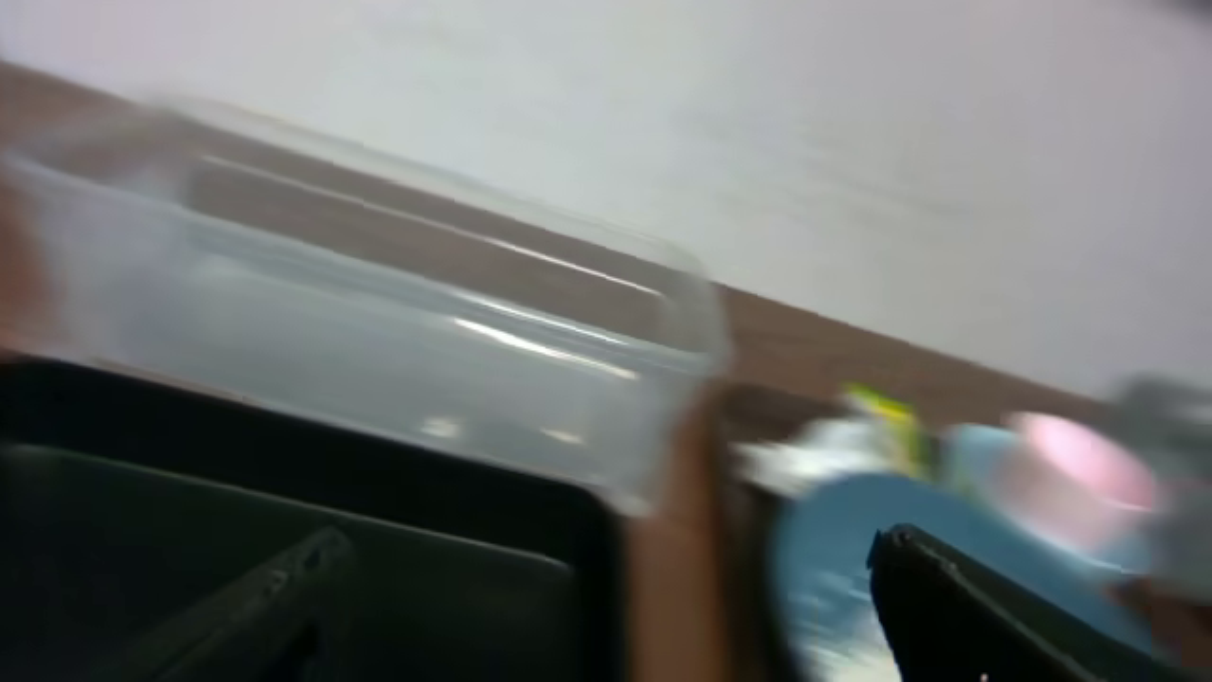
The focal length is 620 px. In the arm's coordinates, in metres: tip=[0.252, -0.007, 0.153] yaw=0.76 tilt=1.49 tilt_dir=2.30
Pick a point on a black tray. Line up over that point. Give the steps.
Black tray: pixel (186, 482)
Going straight down, the gripper lands: below the picture
Gap right in the picture ≈ -0.136 m
Gap up in the picture ≈ 0.127 m
Picture right, in the arm's axes = (cos(yaw), sin(yaw)) = (cos(0.76), sin(0.76)) = (0.725, 0.689)
Picture up, in the arm's axes = (-sin(yaw), cos(yaw)) = (-0.689, 0.725)
Move = gap right × picture right + gap up × picture up = -0.136 × (0.725, 0.689) + 0.127 × (-0.689, 0.725) = (-0.186, -0.002) m
New position = tip + move = (0.252, -0.007) + (-0.186, -0.002) = (0.066, -0.009) m
Distance to move = √((-0.186)² + (-0.002)²) = 0.186 m
Already lined up (within 0.02 m)? 0.186 ≥ 0.02, so no
